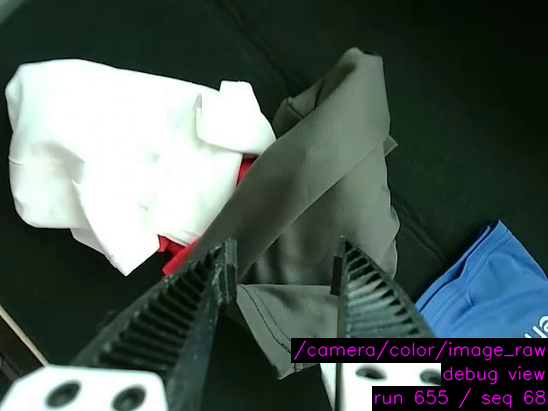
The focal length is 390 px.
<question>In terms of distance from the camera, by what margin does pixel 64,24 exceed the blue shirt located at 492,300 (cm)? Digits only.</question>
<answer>15.6</answer>
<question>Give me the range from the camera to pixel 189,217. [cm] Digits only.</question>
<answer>32.8</answer>
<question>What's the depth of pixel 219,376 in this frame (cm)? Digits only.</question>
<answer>32.8</answer>
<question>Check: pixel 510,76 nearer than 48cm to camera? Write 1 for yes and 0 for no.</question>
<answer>1</answer>
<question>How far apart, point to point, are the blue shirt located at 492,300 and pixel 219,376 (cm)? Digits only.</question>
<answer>23.2</answer>
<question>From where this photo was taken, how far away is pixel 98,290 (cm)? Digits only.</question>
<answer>36.2</answer>
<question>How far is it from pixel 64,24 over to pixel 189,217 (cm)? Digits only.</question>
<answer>32.1</answer>
